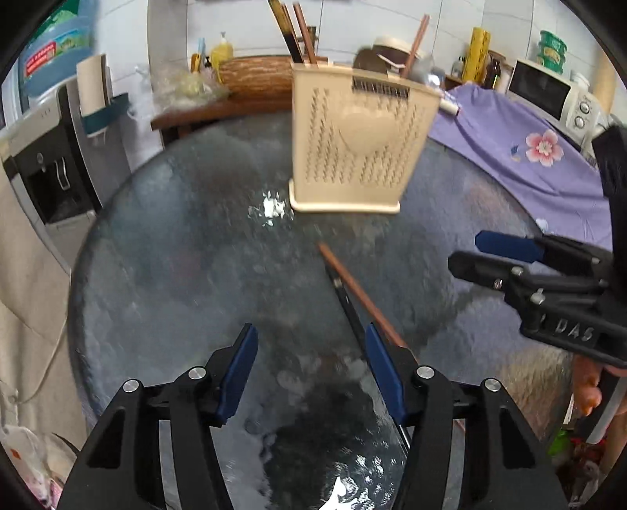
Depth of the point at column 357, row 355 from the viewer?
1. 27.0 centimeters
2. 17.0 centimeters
2. 17.0 centimeters
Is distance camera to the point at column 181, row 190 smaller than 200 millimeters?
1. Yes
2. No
2. No
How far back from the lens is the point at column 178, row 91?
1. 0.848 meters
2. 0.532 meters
2. 0.532 meters
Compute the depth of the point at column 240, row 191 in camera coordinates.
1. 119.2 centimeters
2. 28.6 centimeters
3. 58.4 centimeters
2. 28.6 centimeters
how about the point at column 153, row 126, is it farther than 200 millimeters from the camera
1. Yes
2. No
1. Yes
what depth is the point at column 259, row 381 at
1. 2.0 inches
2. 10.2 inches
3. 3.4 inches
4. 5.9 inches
4. 5.9 inches
